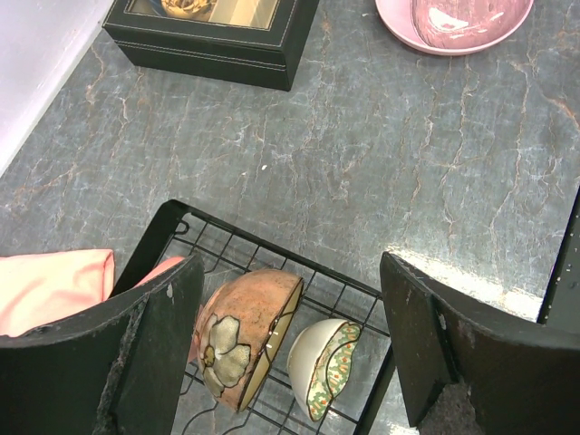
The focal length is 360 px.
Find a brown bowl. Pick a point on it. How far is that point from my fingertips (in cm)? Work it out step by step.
Where the fingertips would meet: pixel (291, 263), depth ≈ 14.9 cm
Brown bowl: pixel (238, 337), depth ≈ 27.0 cm
Ahead = object depth - fingertip depth = 27.0 - 14.9 = 12.1 cm
Right of the fingertips ≈ -4.1 cm
Down from the fingertips ≈ 7.2 cm
Total distance = √(ahead² + right² + down²) = √(12.1² + (-4.1)² + 7.2²) = 14.7 cm
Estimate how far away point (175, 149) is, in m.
0.480
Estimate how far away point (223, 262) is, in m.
0.428
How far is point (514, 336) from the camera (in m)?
0.067
